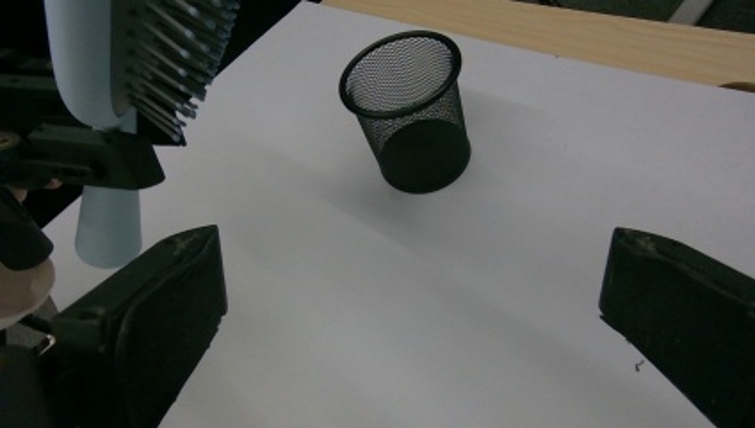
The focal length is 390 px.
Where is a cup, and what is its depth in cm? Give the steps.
Pixel: (397, 86)
Opposite edges: (383, 39), (453, 181)
Size in pixels = √((453 - 383)² + (181 - 39)²) = 158 px
Actual size ≈ 12.6 cm
Distance from the camera = focal length · actual size / size in pixels = 390 · 12.6 / 158 = 31.1 cm
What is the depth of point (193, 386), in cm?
30.2
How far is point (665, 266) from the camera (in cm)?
7.1
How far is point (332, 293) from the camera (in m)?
0.308
